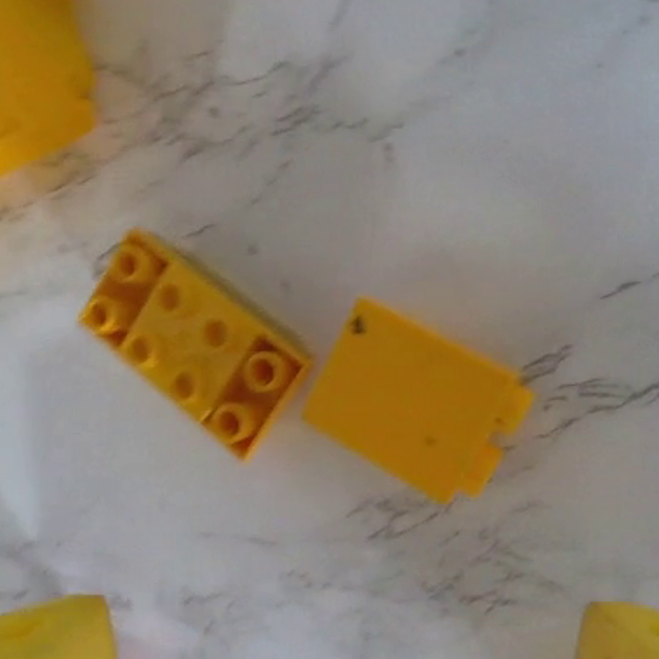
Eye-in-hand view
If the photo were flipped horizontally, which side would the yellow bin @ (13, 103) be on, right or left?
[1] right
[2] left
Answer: 1
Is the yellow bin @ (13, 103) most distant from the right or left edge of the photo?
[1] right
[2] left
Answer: 1
